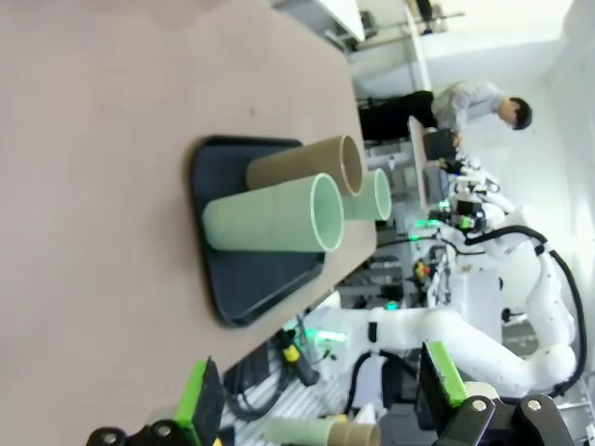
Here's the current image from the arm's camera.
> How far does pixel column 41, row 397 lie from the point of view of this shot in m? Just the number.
0.25
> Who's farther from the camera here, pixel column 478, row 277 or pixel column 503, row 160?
pixel column 503, row 160
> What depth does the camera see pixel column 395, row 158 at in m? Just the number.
2.29
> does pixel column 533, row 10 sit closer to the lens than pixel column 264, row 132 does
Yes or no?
No.
